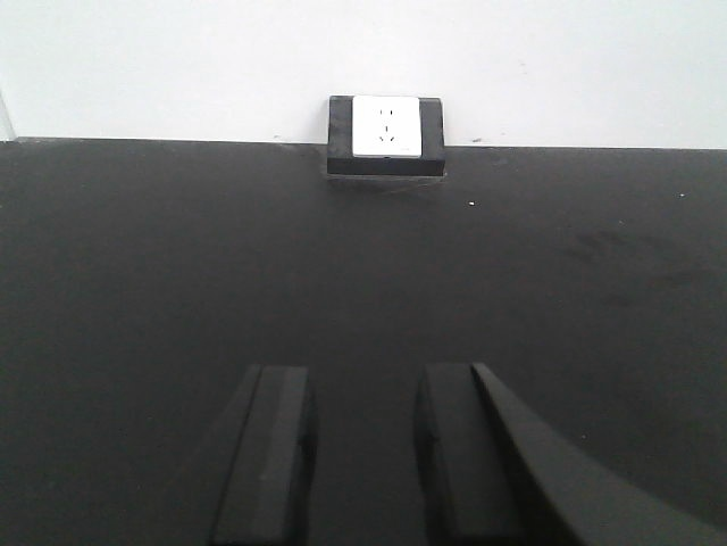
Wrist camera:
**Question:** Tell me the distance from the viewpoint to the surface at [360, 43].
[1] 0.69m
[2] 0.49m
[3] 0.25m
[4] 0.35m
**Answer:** 1

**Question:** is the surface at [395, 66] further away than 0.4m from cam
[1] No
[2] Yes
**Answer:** 2

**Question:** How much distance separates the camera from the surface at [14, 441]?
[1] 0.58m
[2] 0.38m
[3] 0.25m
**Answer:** 2

